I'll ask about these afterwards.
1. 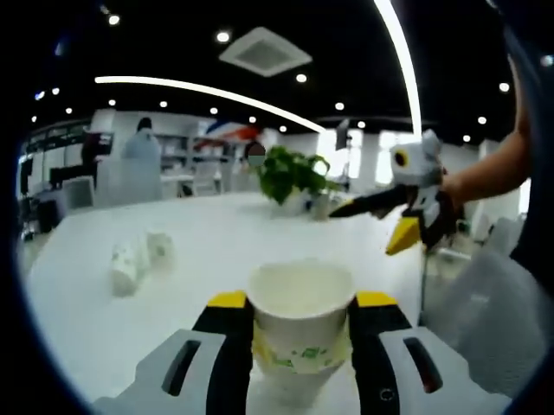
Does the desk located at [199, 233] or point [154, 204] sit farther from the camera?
Farther: point [154, 204]
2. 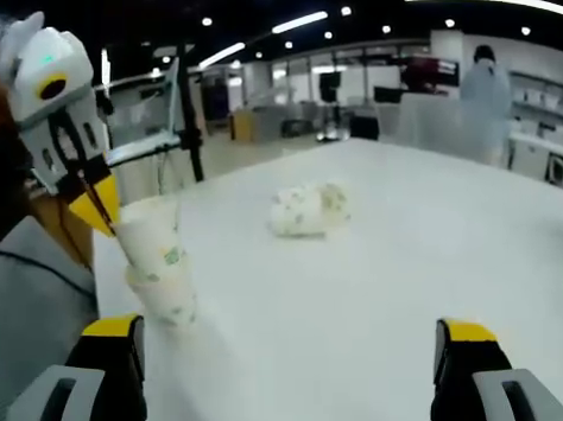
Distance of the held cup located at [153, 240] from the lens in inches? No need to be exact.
It's roughly 8 inches from the lens.
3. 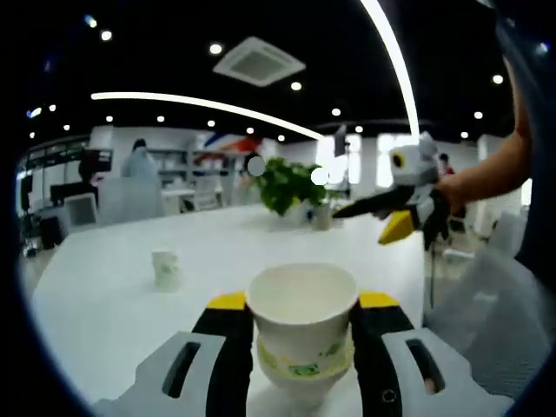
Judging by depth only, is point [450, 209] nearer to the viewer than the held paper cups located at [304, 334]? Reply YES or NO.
NO
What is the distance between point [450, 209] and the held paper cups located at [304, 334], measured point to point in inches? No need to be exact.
About 12 inches apart.
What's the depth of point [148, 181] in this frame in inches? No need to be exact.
Estimated at 33 inches.
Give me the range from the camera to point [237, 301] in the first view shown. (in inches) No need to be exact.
It's 3 inches away.
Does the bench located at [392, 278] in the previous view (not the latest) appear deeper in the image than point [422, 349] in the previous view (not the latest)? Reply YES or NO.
YES
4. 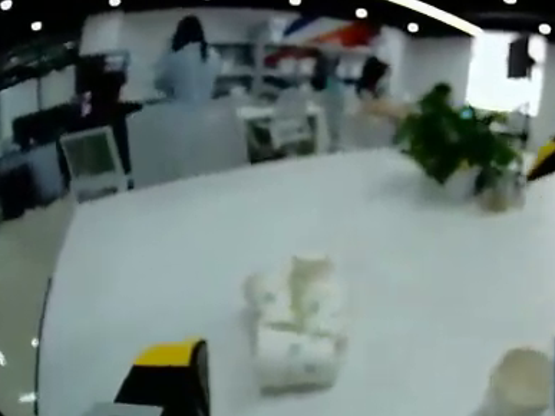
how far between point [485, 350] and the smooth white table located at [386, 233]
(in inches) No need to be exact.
Somewhere around 14 inches.
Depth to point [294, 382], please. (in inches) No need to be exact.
That's 12 inches.
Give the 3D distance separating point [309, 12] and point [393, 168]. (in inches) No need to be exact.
Looks like 201 inches.
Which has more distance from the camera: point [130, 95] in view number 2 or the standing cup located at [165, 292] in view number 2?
I think point [130, 95] in view number 2.
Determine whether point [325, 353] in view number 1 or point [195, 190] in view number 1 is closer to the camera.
Closer: point [325, 353] in view number 1
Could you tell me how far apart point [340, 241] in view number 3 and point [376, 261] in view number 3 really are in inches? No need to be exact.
It's about 7 inches.
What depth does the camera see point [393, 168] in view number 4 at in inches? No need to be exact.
Point [393, 168] in view number 4 sits about 44 inches away.
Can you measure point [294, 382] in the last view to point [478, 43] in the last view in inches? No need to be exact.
My estimate is 252 inches.
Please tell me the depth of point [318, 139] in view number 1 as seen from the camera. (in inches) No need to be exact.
Its depth is about 231 inches.
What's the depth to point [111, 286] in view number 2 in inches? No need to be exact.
13 inches or so.
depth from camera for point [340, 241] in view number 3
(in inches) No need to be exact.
The depth is 25 inches.
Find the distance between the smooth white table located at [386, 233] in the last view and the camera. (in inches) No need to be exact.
About 25 inches from the camera.
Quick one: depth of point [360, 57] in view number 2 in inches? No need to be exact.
184 inches from the camera.
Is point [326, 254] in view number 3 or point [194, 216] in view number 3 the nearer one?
Point [326, 254] in view number 3 sits closer.
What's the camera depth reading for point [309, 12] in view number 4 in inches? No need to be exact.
The depth is 192 inches.
